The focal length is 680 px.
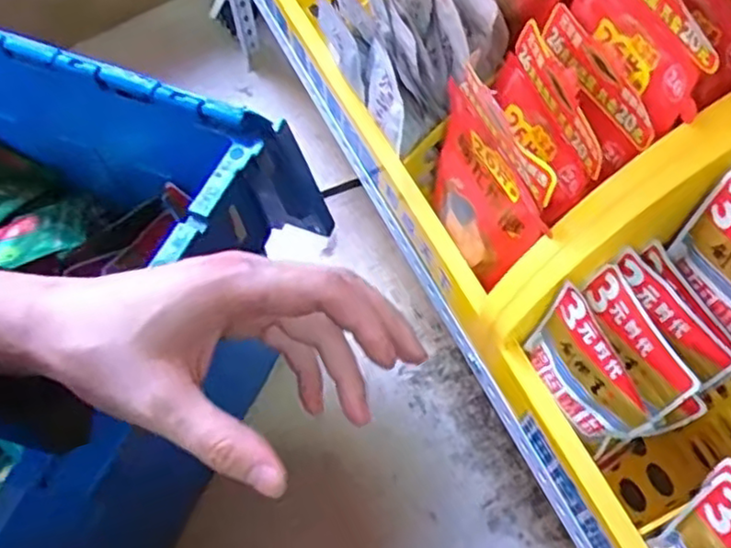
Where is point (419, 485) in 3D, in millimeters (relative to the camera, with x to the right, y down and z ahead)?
(56, 217, 699)

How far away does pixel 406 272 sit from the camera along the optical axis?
2.727 ft

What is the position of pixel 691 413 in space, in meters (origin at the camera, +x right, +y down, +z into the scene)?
(0.206, 0.088, 0.420)

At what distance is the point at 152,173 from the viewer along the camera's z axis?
0.615m

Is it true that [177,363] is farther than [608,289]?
No

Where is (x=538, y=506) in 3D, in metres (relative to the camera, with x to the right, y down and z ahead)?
(0.176, 0.236, 0.685)

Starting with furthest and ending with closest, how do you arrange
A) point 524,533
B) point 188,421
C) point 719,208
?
point 524,533
point 719,208
point 188,421

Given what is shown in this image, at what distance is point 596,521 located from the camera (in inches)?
17.85

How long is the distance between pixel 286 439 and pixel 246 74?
522 mm

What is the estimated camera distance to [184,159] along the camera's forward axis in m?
0.583

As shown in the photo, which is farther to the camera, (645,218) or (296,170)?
(296,170)

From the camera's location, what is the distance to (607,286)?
1.452 feet

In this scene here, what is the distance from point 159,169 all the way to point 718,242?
0.448 meters

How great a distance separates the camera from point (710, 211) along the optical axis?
0.406 meters

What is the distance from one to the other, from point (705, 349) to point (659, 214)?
0.290 ft

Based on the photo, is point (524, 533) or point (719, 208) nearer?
point (719, 208)

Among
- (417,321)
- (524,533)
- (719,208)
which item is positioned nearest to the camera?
(719,208)

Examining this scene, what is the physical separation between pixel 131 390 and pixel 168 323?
32mm

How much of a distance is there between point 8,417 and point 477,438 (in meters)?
0.493

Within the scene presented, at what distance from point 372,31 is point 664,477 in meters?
0.422

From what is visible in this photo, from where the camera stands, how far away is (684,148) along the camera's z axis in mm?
397

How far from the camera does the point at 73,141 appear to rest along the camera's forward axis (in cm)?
60.6

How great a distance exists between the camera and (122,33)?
1.006 m
